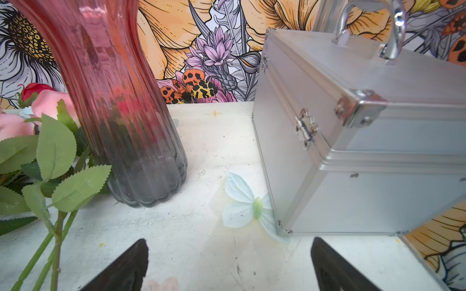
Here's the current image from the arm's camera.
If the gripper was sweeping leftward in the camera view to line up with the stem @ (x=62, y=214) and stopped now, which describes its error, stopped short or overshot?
stopped short

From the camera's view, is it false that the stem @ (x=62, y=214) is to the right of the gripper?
yes

